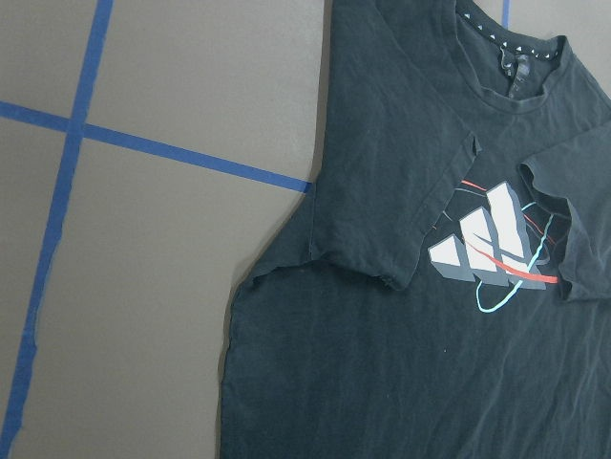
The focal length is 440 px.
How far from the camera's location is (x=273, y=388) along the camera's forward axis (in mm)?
348

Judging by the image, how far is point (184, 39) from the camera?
33.9 centimetres

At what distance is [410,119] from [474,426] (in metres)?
0.308

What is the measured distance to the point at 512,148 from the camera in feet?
1.626

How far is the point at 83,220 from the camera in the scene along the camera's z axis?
0.980 feet

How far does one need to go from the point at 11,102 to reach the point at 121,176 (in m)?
0.079

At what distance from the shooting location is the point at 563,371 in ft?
1.656

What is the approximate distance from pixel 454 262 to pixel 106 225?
1.055 feet

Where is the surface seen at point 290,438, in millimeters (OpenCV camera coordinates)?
(-12, 163, 351)

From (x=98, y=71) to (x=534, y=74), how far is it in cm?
47.2

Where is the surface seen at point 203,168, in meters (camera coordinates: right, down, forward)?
(-0.078, -0.048, 0.338)

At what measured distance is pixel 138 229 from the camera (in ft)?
1.031

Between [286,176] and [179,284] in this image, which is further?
[286,176]

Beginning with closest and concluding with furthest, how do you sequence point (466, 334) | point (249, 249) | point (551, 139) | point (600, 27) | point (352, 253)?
1. point (249, 249)
2. point (352, 253)
3. point (466, 334)
4. point (551, 139)
5. point (600, 27)

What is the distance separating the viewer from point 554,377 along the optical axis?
19.56 inches

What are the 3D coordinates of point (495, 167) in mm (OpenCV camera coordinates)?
(206, -70, 482)

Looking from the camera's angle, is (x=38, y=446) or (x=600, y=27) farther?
(x=600, y=27)

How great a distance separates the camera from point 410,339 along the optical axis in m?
0.412

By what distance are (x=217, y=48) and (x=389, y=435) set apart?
0.357m

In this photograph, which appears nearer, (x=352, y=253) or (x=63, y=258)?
(x=63, y=258)

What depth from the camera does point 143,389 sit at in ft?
1.011

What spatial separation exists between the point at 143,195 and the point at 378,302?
21.8 centimetres

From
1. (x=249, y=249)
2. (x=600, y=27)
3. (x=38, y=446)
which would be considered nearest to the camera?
(x=38, y=446)
